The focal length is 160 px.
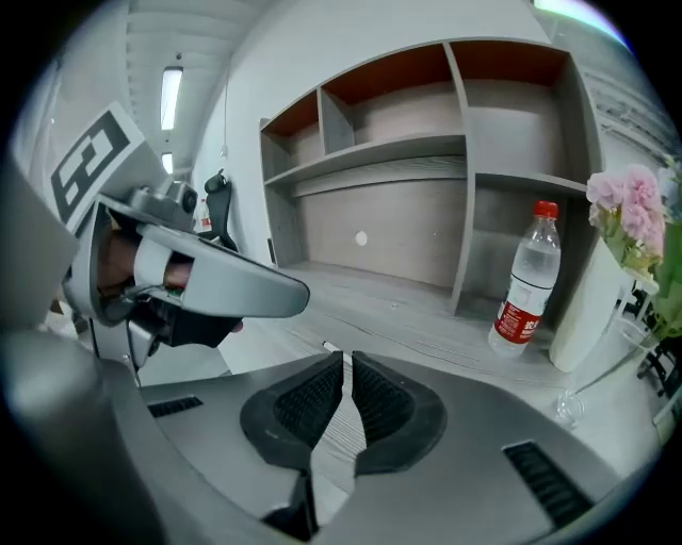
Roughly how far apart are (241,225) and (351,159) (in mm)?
1194

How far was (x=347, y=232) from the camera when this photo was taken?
54.2cm

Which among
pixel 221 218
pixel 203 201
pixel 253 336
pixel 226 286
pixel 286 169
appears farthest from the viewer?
pixel 221 218

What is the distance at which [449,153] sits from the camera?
263 mm

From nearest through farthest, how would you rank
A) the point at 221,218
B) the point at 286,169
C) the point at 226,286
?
the point at 226,286 → the point at 286,169 → the point at 221,218

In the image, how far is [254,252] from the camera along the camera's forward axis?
115.3 cm

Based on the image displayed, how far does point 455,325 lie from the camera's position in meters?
0.259

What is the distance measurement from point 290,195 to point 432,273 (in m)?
0.591

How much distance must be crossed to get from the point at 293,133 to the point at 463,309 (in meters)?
0.803

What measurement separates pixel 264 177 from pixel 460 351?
0.736 meters

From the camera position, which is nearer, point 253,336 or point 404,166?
point 253,336

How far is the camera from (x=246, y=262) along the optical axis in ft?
0.271

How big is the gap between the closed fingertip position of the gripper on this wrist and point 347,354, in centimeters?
14.0

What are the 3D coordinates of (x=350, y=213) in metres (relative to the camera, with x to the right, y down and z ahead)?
(0.022, -0.196, 0.509)

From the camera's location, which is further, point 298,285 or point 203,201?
point 203,201

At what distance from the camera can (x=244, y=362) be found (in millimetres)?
212

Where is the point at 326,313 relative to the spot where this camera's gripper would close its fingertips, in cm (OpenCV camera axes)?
(-2.8, 3.2, 22.5)

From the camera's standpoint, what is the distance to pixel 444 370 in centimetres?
17.9

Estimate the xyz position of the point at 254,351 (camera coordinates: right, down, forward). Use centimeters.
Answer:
(-14.9, 13.2, 23.4)

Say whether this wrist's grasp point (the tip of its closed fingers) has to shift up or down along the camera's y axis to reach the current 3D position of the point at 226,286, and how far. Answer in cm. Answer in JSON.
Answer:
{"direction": "up", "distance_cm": 4.6}

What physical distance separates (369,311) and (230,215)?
5.232 feet

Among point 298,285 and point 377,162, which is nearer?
point 298,285

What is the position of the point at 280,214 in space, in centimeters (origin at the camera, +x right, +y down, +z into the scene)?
(-24.7, -23.1, 59.1)

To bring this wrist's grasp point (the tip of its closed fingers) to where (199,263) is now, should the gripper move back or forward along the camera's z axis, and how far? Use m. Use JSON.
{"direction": "back", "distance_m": 0.045}

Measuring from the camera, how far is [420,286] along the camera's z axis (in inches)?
16.07

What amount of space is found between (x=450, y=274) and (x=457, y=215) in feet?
0.493

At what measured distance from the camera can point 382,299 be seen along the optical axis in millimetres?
368
